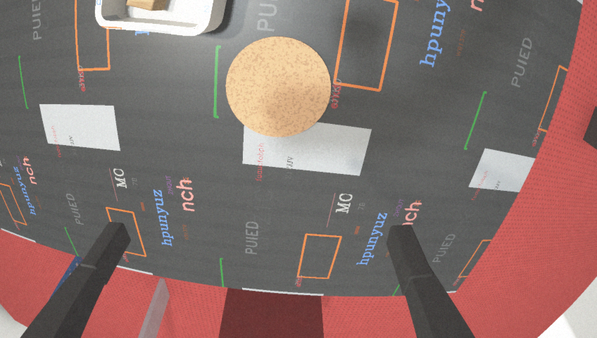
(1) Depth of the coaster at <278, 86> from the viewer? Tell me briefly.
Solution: Roughly 27.4cm from the viewpoint.
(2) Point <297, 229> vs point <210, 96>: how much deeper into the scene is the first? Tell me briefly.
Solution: That's about 9.1cm.
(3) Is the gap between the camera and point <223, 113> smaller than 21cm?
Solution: no
